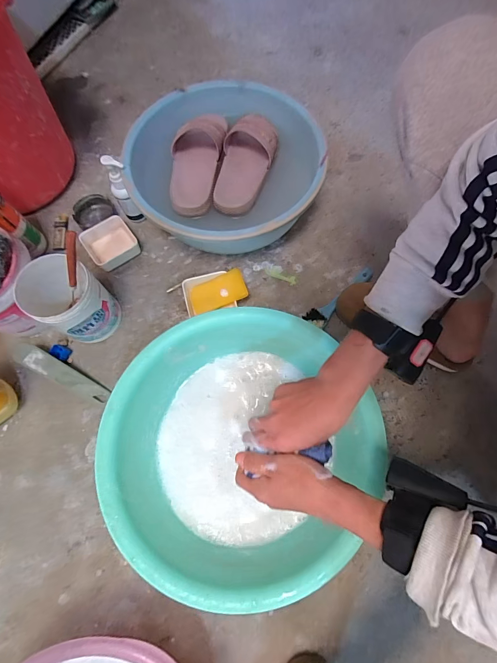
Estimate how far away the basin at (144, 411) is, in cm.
48.6
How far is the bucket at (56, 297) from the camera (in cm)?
55.6
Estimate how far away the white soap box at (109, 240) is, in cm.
64.4
